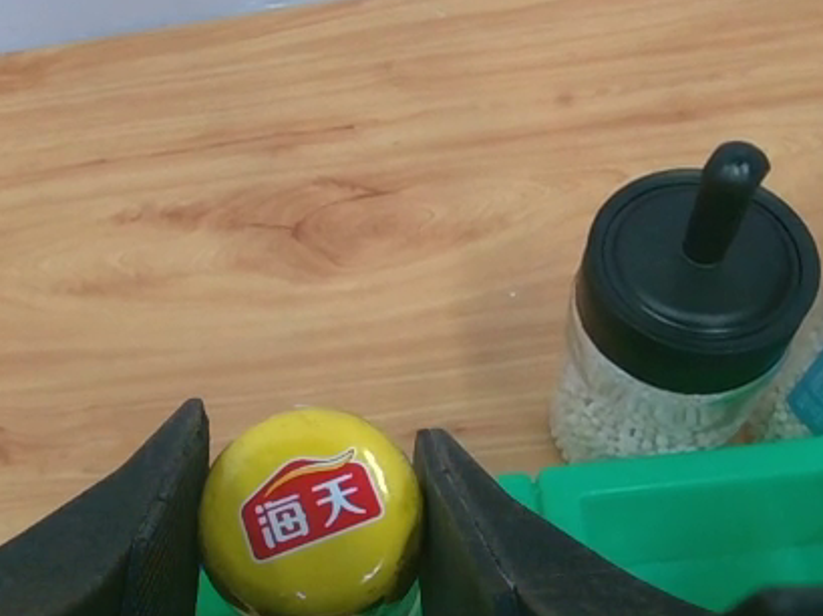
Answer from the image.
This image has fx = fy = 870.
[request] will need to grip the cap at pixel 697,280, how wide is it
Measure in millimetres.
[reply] ~65 mm
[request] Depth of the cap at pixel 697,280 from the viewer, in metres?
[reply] ~0.231 m
